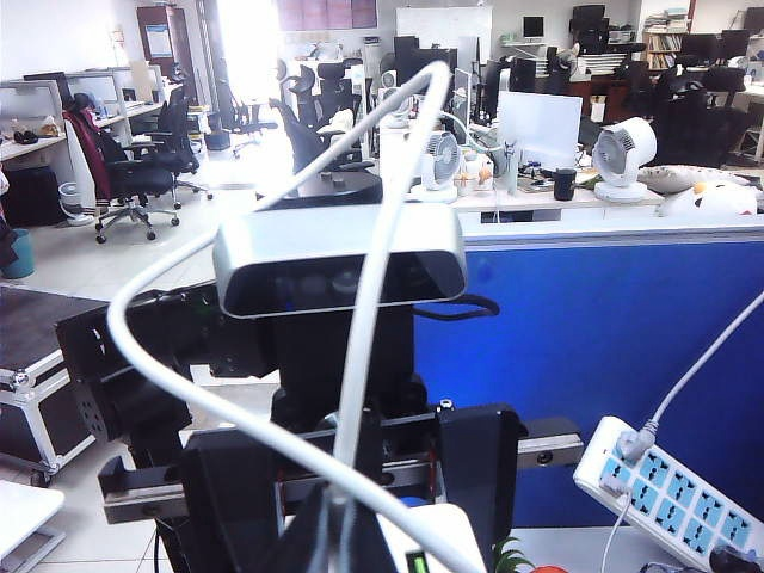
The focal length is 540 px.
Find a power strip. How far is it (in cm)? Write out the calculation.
Pixel: (677, 507)
Edges: (589, 444), (724, 543)
Apparent size = sqrt((724 - 589)**2 + (543 - 444)**2) = 167 px
True size ~ 21.4 cm
Distance = focal length * true size / apparent size = 540 * 21.4 / 167 = 69.2 cm
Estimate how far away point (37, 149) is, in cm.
370.0
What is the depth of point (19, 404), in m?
1.683
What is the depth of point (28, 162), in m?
3.738
